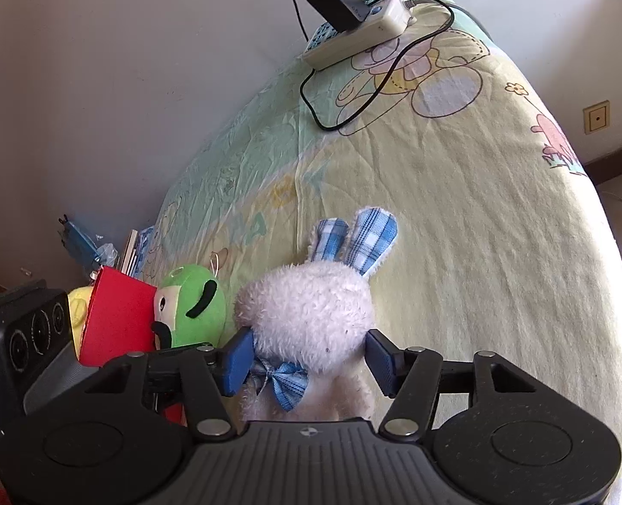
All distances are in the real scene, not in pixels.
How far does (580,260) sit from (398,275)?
10.8cm

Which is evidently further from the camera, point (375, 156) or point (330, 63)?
point (330, 63)

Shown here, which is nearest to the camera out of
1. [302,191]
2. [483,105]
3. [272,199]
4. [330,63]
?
[483,105]

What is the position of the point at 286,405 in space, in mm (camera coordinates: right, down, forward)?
(-10, 64, 123)

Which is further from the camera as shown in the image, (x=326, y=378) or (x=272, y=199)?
(x=272, y=199)

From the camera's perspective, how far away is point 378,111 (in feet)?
0.889

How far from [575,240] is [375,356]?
0.114 m

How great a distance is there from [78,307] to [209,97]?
0.488 m

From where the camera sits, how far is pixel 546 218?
13.2 centimetres

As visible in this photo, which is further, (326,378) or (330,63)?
(330,63)

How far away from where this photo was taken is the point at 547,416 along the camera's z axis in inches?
1.90

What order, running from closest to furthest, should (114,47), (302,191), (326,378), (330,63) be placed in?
(326,378) → (302,191) → (330,63) → (114,47)

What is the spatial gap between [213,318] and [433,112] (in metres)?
0.256

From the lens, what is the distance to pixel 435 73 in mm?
234

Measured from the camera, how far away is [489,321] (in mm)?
138

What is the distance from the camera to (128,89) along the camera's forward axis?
0.542 m

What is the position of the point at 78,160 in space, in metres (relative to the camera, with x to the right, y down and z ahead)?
(-0.658, -0.262, 0.706)

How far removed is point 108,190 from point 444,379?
3.284ft

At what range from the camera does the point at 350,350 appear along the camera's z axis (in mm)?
119

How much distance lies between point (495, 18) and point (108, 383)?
2.168 ft

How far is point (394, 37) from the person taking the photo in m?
0.300

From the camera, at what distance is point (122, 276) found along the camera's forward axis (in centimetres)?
31.7

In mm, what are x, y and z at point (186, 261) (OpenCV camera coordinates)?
(-192, 13, 471)
